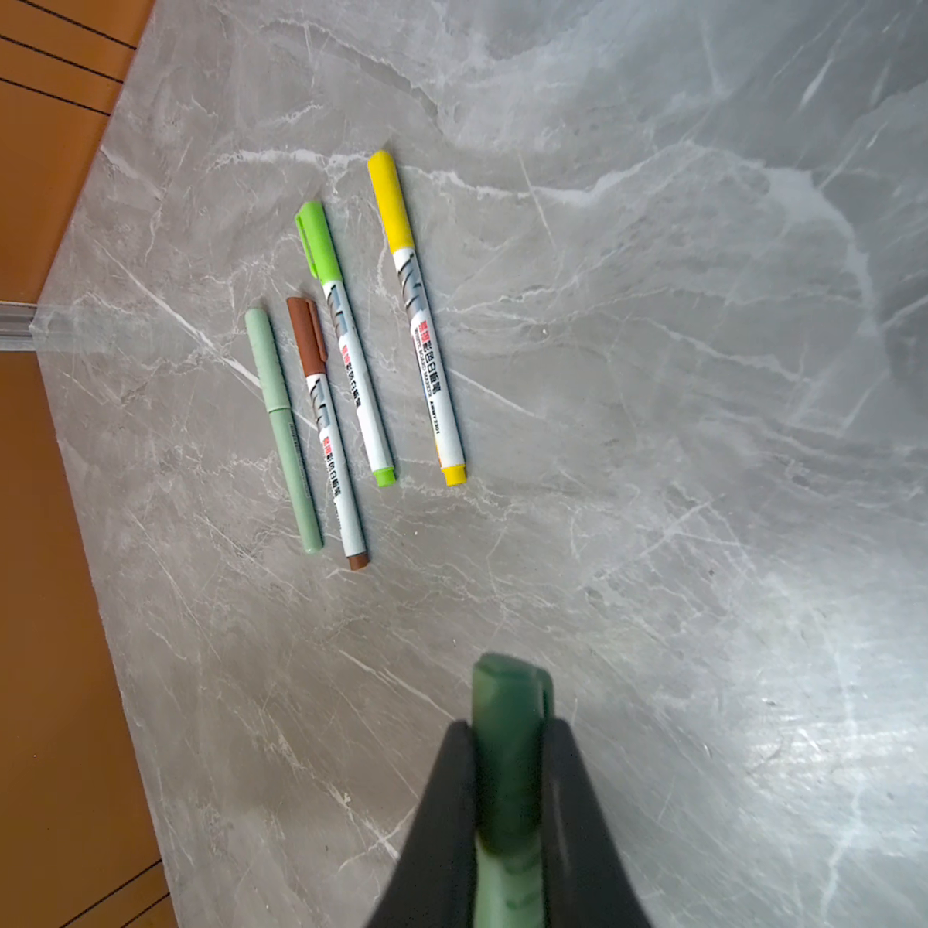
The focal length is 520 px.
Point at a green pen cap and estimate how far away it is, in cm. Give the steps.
Position in the image: (313, 226)
Opposite edges: (306, 203), (328, 281)
Size in pixels = sqrt((328 - 306)^2 + (281 - 203)^2) = 81 px
Real size ≈ 4.0 cm
Depth = focal length * real size / size in pixels = 520 * 4.0 / 81 = 25.7 cm
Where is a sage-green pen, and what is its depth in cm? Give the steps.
Position in the image: (257, 320)
Opposite edges: (253, 307), (314, 551)
Size in pixels = sqrt((314 - 253)^2 + (551 - 307)^2) = 252 px
Real size ≈ 13.9 cm
Depth = focal length * real size / size in pixels = 520 * 13.9 / 252 = 28.7 cm
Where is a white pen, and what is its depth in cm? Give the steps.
Position in the image: (303, 311)
Opposite edges: (299, 298), (361, 568)
Size in pixels = sqrt((361 - 299)^2 + (568 - 298)^2) = 277 px
Real size ≈ 14.1 cm
Depth = focal length * real size / size in pixels = 520 * 14.1 / 277 = 26.5 cm
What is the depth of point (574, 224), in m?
0.191
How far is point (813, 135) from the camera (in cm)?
14.5
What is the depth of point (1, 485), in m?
0.583
